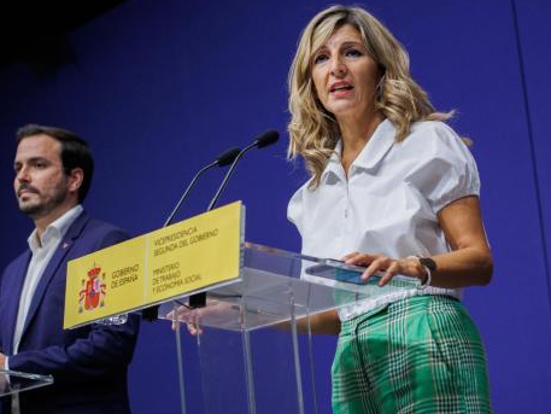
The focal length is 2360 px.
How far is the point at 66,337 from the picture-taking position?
668 centimetres

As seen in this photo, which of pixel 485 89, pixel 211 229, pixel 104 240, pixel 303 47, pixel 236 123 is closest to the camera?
pixel 211 229

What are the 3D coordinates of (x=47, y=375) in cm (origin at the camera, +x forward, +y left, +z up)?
(578, 56, -41)

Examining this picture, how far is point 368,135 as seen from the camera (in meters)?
4.86

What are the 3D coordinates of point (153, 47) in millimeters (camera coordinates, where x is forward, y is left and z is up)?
(11659, 603, 788)

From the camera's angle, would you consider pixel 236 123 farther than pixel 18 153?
Yes

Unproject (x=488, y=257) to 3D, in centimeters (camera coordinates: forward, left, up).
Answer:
(437, -40, -9)

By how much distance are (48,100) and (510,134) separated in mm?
5003

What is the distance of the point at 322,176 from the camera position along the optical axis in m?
4.84

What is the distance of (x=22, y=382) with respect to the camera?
18.7 ft

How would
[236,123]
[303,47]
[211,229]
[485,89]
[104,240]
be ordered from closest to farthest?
1. [211,229]
2. [303,47]
3. [104,240]
4. [485,89]
5. [236,123]

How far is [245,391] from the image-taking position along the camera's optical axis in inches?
161

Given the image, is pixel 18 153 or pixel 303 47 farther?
pixel 18 153

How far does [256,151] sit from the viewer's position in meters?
10.3

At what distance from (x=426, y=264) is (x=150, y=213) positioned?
7.37m

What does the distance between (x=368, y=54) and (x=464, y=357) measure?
931 mm

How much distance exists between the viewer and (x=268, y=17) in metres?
10.4

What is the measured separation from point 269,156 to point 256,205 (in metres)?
0.23

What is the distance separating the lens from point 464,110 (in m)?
8.65

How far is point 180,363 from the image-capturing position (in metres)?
4.30

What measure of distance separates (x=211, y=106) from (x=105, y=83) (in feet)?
4.66

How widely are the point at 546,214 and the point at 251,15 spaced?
9.71ft
